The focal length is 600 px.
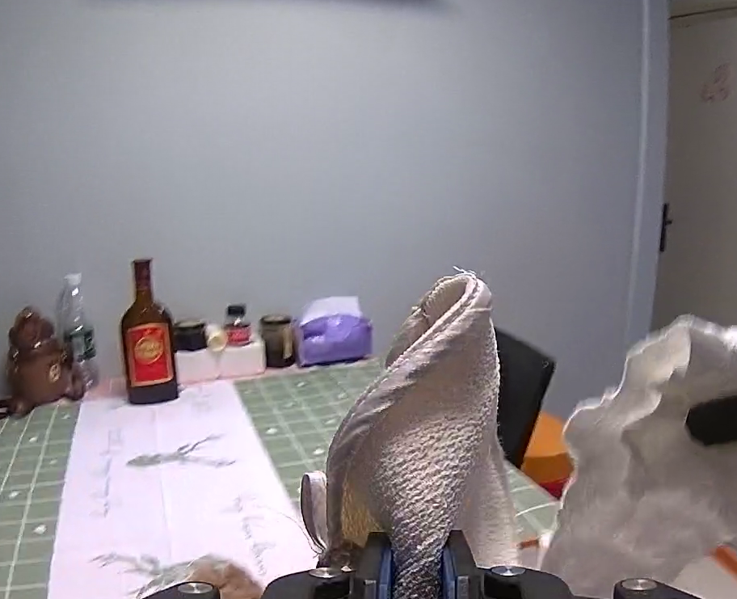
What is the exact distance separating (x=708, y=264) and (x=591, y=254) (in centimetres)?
136.7

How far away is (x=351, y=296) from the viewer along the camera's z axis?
1319mm

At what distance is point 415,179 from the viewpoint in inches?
52.02

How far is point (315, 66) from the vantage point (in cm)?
119.5

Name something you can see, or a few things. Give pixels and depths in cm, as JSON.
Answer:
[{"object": "table", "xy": [8, 478], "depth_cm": 73.5}, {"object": "beige cloth", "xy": [444, 429], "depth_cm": 14.1}]

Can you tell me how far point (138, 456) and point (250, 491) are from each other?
20.9cm

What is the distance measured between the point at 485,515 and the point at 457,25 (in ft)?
4.408

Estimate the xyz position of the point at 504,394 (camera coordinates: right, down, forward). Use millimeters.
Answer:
(209, 143, 906)

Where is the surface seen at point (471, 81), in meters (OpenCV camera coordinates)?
(0.225, -0.510, 1.321)

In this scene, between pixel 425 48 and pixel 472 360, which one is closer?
pixel 472 360

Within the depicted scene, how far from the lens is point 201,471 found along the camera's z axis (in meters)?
0.779

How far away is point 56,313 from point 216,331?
1.095 feet

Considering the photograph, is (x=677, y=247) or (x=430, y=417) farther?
(x=677, y=247)

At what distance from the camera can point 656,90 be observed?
149.9cm

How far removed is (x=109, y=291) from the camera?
1.128 m

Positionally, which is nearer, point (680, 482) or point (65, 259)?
point (680, 482)

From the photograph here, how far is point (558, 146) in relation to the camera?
56.51 inches

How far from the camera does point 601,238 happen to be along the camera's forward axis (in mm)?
1539
